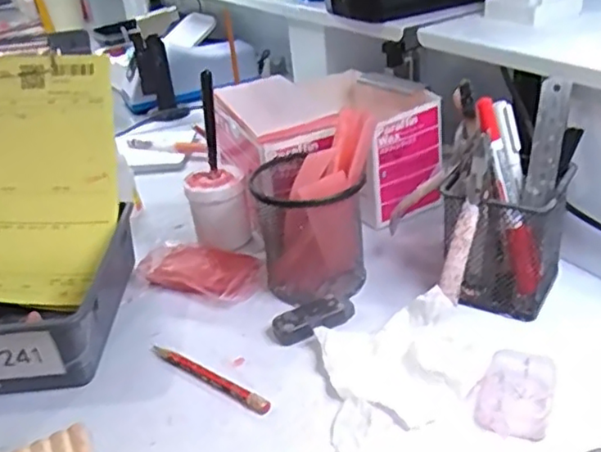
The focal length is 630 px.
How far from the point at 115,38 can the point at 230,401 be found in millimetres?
914

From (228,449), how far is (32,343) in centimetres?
14.8

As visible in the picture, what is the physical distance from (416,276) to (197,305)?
0.602 ft

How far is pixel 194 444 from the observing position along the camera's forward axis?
0.386m

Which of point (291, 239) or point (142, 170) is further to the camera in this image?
point (142, 170)

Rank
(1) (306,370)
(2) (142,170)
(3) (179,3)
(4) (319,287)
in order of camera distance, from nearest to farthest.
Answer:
(1) (306,370) → (4) (319,287) → (2) (142,170) → (3) (179,3)

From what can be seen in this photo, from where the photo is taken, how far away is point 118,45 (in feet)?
3.747

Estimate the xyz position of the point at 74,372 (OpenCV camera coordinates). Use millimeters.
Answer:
(-156, 102, 433)

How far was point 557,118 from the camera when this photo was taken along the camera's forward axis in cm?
44.3

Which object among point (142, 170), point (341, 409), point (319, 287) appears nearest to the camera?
point (341, 409)

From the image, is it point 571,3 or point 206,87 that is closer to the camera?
point 206,87

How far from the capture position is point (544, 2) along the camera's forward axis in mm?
528

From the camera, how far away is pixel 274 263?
0.521 metres

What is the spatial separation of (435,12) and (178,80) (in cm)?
45.9

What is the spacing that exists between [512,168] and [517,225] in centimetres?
5.4

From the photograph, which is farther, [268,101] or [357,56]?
[357,56]

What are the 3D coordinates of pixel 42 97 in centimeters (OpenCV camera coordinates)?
(-21.7, -10.8, 52.8)

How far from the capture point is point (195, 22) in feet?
3.966

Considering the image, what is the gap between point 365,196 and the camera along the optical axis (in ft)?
1.877

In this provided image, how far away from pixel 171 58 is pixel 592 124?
635 millimetres

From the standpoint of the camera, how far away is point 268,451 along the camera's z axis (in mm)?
379

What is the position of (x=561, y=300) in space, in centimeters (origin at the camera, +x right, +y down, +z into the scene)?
(19.5, 5.6, 46.8)

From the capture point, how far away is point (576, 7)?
1.792 feet
